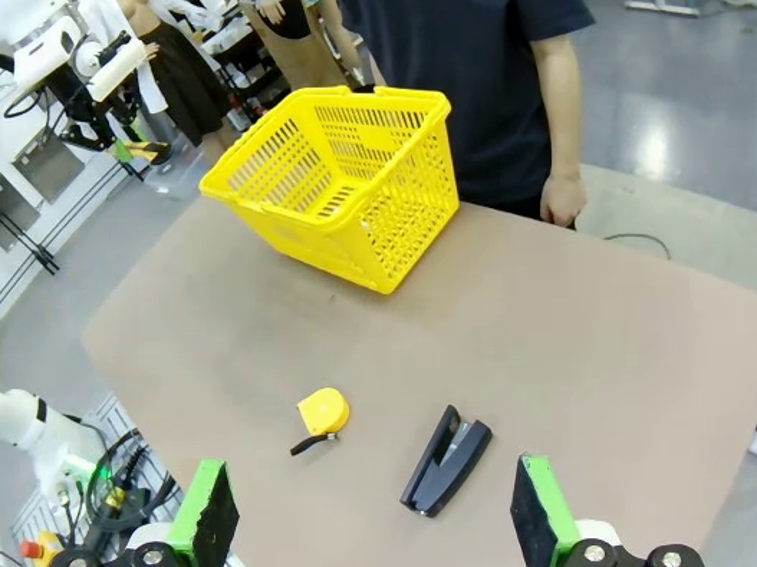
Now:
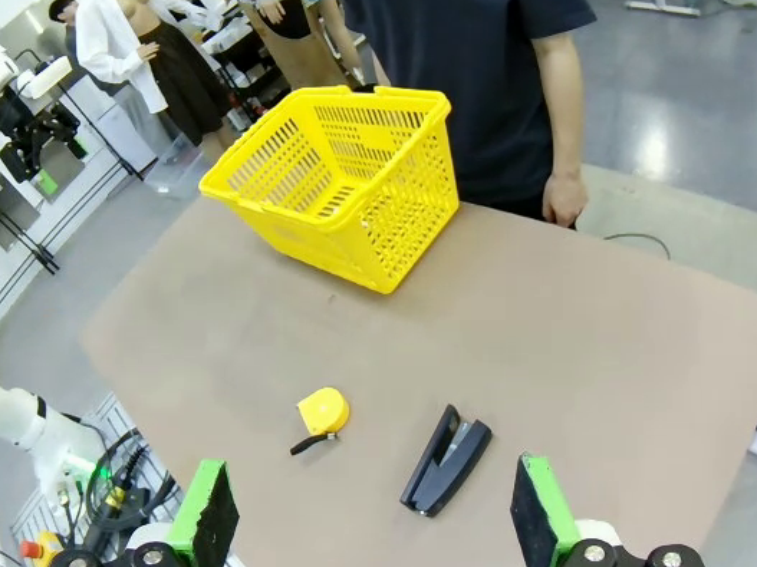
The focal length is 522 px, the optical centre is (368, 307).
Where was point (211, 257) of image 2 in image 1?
[212, 258]
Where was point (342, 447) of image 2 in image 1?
[342, 447]
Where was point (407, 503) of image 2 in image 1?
[407, 503]
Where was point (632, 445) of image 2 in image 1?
[632, 445]
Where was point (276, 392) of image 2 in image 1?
[276, 392]
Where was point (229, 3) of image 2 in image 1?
[228, 3]
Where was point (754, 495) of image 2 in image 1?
[754, 495]
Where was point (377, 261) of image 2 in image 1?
[377, 262]
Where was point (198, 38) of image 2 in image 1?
[198, 38]
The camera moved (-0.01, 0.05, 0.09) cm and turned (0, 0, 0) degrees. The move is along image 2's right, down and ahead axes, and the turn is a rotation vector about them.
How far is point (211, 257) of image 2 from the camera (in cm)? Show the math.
Same point in image 1: (212, 258)
Lens distortion: small
Without the rotation = (212, 258) rotated by (0, 0, 0) degrees = (212, 258)
Disparity in x = 212 - 211 = 1 px, too small to triangulate
Estimated depth: about 101.0 cm
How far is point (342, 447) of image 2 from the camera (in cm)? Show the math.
Same point in image 1: (342, 447)
Lens distortion: small
Without the rotation = (342, 447) rotated by (0, 0, 0) degrees = (342, 447)
Disparity in x = 342 - 342 = 0 px, too small to triangulate
Estimated depth: about 62.3 cm
